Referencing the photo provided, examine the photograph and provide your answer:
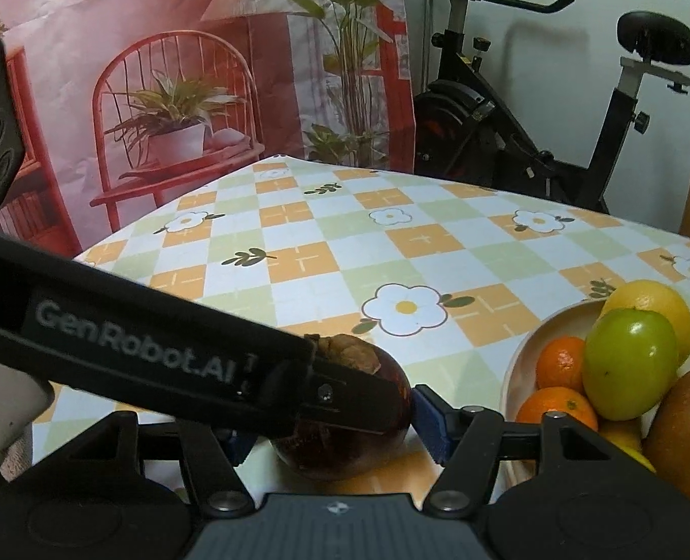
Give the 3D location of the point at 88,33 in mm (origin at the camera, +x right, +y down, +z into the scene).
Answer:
(-565, -563, 563)

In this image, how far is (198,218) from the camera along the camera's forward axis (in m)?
0.426

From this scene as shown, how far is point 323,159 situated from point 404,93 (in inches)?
13.40

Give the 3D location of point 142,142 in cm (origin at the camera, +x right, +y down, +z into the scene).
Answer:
(-47.5, -33.2, 76.6)

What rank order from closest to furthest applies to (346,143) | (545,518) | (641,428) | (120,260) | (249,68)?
1. (545,518)
2. (641,428)
3. (120,260)
4. (249,68)
5. (346,143)

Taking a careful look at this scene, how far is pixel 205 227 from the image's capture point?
399mm

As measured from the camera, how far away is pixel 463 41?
0.985 meters

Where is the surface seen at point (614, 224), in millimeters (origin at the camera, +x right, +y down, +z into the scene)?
(301, -66, 343)

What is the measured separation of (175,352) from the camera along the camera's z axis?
62mm

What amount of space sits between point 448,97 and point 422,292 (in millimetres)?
1042

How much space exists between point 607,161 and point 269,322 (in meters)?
0.915

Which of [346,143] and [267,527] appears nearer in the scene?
[267,527]

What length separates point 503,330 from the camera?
0.225m

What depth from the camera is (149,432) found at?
0.081 meters

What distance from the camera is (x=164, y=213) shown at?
461 mm

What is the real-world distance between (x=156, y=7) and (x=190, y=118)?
30.7 cm

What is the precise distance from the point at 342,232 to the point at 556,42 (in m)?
1.169

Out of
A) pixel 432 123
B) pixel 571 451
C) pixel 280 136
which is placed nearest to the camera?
pixel 571 451

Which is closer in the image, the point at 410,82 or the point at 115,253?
the point at 115,253

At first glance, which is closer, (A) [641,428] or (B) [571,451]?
(B) [571,451]

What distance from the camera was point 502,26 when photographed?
1.064 meters

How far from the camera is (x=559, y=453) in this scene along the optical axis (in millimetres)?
64

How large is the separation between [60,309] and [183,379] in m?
0.027
